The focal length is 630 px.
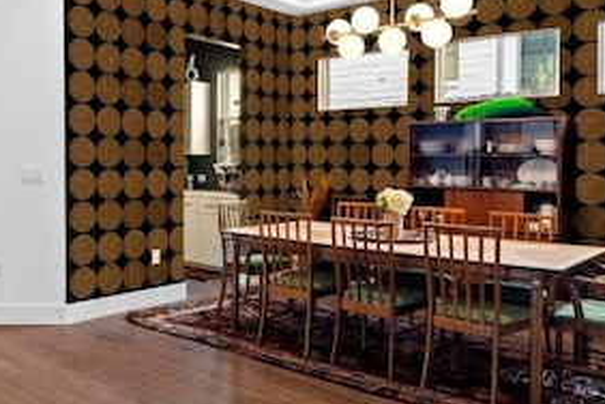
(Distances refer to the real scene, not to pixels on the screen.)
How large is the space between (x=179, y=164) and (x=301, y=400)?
8.70 ft

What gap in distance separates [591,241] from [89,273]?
12.4 ft

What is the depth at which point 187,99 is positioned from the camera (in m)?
6.78

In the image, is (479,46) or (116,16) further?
(479,46)

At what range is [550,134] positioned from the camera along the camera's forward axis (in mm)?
5293

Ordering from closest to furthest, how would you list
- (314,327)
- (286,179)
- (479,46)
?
(314,327) → (479,46) → (286,179)

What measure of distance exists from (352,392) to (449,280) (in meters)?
0.81

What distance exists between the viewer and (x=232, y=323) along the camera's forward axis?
4.47 meters

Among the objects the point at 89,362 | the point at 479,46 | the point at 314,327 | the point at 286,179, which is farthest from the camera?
the point at 286,179

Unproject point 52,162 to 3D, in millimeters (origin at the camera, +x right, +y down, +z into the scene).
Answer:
(-1866, -293, 4425)

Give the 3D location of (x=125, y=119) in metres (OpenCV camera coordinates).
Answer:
(-1.43, -0.66, 4.85)

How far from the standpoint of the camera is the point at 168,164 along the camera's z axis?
17.2 feet

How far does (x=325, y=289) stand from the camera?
4.04 m

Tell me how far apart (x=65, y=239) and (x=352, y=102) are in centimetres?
320

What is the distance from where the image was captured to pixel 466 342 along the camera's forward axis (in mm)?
4406

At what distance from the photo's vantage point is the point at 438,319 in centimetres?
350

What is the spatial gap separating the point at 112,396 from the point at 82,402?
0.16m

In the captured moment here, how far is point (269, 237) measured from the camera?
4.10 metres

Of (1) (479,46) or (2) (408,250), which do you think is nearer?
(2) (408,250)

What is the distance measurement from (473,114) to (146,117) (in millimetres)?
2628

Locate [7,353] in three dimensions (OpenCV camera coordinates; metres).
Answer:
(-1.84, 0.94, 3.73)

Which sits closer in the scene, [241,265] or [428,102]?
[241,265]

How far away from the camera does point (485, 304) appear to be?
11.4ft
